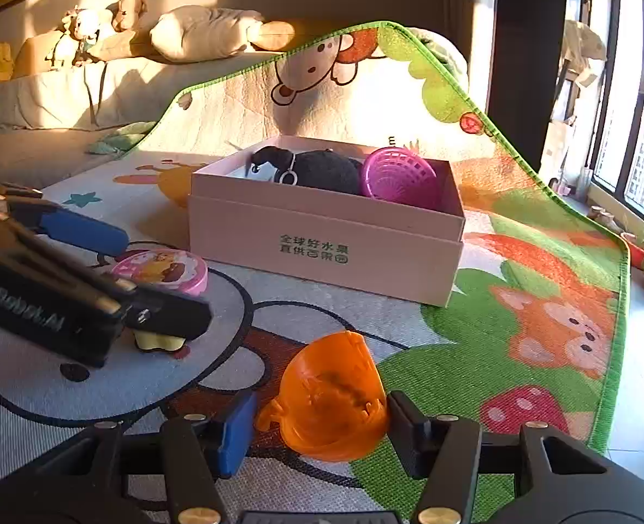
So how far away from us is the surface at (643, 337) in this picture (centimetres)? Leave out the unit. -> 125.2
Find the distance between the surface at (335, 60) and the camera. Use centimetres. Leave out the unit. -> 71.6
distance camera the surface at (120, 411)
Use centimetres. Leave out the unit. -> 17.0
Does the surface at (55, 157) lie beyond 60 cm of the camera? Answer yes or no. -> Yes
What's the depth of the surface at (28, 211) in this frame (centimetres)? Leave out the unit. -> 17.1
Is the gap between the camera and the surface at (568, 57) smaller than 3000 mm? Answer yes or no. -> Yes
